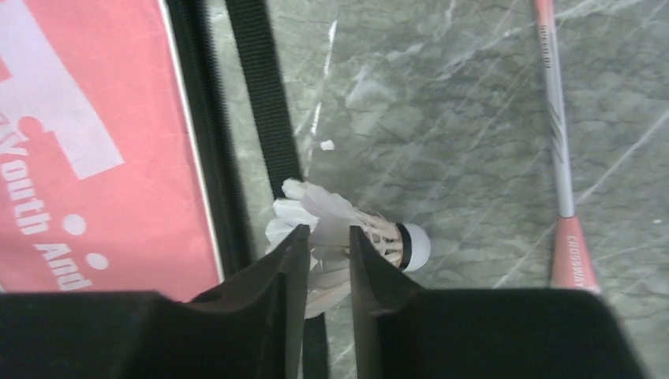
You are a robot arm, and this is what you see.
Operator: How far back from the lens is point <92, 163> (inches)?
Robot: 7 in
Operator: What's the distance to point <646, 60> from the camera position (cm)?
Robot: 17 cm
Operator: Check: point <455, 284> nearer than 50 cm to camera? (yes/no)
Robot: Yes
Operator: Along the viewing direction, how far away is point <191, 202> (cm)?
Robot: 18 cm
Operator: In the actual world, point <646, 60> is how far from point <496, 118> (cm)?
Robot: 8 cm
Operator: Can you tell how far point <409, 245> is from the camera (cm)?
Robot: 18 cm
